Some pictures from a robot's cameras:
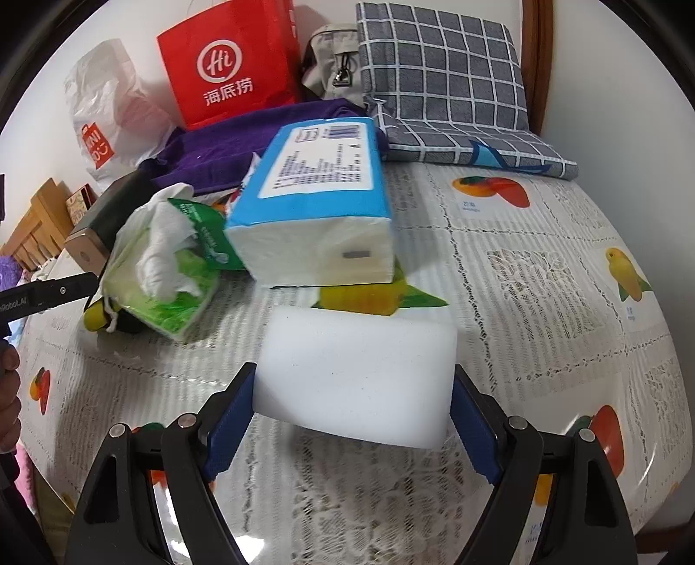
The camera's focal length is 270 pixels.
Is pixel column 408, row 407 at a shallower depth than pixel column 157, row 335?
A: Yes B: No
A: Yes
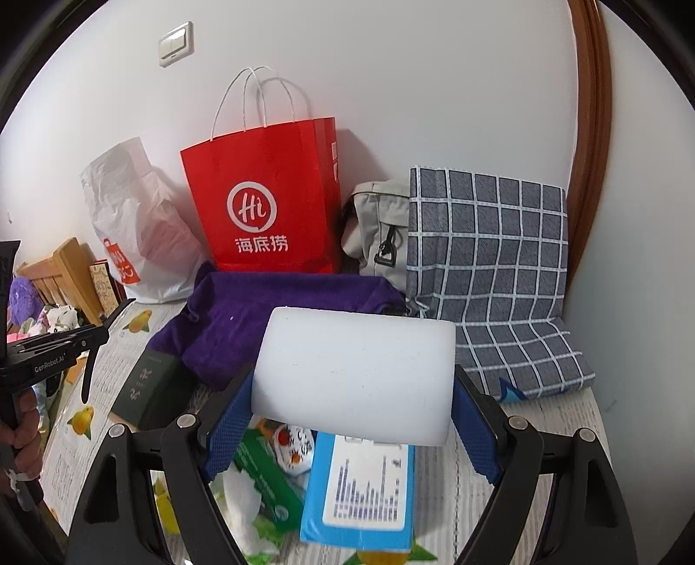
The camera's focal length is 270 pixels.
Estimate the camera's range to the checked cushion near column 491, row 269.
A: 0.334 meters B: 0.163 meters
A: 0.334 meters
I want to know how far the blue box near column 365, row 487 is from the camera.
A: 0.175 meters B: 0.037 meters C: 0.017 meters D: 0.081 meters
A: 0.175 meters
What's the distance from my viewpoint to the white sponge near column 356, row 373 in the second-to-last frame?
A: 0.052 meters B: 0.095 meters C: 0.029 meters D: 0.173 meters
B: 0.095 meters
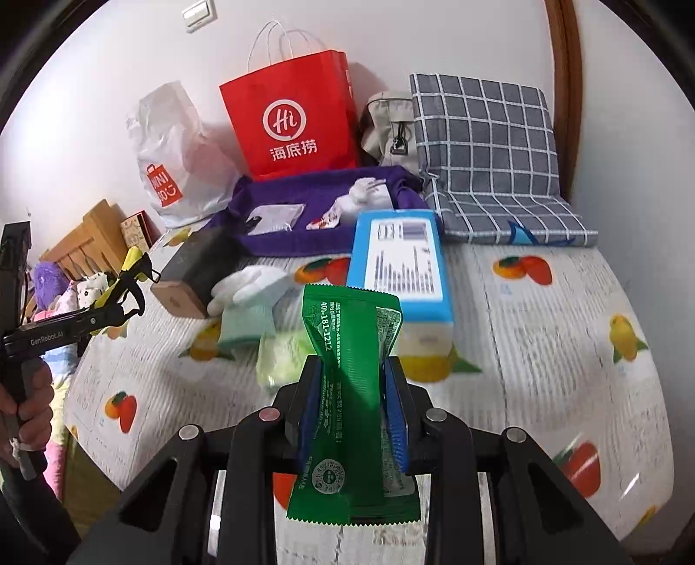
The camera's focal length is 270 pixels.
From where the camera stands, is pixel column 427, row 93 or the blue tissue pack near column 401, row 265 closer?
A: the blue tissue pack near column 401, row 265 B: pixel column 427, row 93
A: the blue tissue pack near column 401, row 265
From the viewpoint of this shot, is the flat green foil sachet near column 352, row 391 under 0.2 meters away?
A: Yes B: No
A: Yes
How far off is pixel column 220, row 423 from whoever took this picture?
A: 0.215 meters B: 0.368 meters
A: 0.215 meters
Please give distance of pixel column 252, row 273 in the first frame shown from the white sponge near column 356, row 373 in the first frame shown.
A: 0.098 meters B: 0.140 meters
A: 0.098 meters
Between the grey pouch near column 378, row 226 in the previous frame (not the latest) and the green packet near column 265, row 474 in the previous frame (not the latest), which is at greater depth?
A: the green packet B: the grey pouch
B: the grey pouch
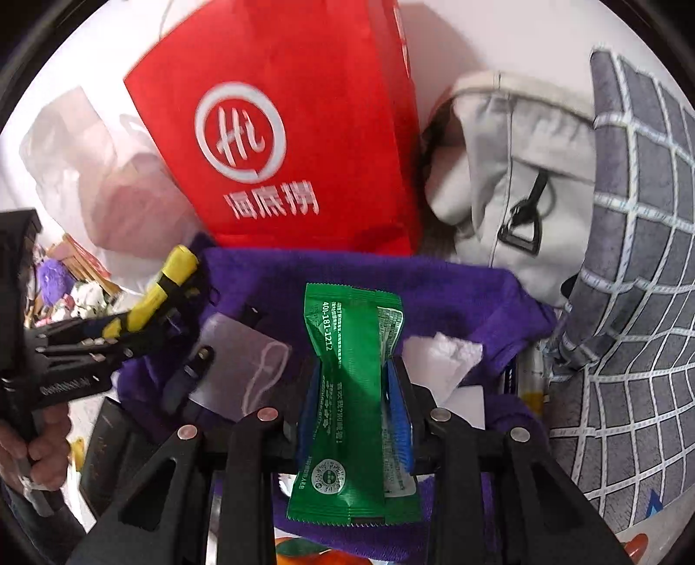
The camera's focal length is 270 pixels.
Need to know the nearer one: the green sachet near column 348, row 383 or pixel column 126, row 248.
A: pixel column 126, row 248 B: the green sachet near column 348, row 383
B: the green sachet near column 348, row 383
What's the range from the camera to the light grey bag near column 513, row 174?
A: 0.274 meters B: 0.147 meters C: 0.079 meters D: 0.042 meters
B: 0.147 meters
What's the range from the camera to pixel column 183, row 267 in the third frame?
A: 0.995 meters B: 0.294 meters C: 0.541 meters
B: 0.294 meters
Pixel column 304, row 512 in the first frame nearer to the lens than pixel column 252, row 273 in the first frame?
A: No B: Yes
B: Yes
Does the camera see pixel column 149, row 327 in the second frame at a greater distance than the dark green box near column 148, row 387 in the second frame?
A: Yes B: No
A: Yes
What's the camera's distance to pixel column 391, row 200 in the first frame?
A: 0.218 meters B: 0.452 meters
A: 0.218 meters
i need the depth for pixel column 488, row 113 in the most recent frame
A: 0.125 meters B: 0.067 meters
A: 0.125 meters
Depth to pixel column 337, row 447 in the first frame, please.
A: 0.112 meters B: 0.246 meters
A: 0.112 meters
